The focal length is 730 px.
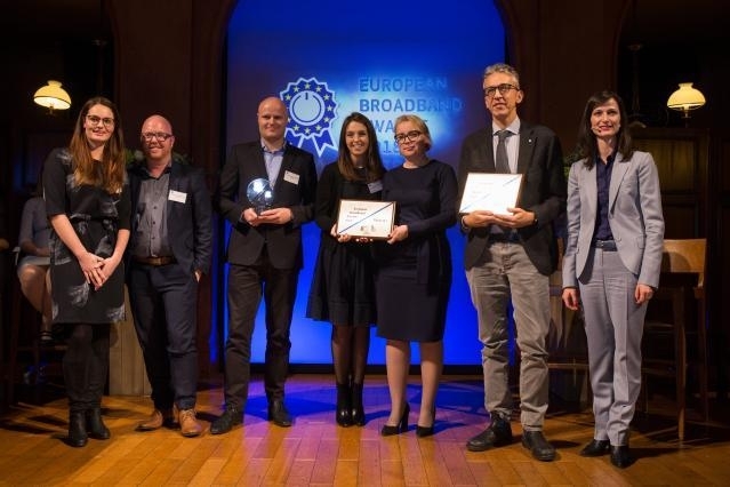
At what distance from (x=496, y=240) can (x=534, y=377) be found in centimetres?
63

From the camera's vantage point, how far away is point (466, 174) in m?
3.44

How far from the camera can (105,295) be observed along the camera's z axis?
3.46 m

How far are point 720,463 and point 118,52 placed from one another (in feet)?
15.1

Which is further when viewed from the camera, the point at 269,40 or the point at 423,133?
the point at 269,40

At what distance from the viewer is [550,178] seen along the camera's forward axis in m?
3.32

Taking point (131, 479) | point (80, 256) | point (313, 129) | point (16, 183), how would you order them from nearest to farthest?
1. point (131, 479)
2. point (80, 256)
3. point (313, 129)
4. point (16, 183)

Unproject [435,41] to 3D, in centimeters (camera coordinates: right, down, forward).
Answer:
(55, -157, 566)

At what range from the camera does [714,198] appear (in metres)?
7.18

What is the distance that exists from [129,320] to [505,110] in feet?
9.16

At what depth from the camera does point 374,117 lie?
5660 mm

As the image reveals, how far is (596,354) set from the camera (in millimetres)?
3195

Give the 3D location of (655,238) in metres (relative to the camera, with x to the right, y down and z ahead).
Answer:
(1.21, -0.02, 3.04)

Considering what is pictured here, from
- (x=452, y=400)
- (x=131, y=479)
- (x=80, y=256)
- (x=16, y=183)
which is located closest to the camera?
(x=131, y=479)

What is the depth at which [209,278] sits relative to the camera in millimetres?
5352

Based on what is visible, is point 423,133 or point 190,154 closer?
point 423,133

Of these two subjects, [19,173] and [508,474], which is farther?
[19,173]

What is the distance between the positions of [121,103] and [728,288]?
5.86 m

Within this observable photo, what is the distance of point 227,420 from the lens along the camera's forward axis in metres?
3.70

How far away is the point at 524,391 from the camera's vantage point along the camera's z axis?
3.27 m

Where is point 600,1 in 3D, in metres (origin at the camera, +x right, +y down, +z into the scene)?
(1.73, -1.77, 5.36)

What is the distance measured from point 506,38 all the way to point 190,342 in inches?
135

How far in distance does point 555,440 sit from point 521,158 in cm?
139
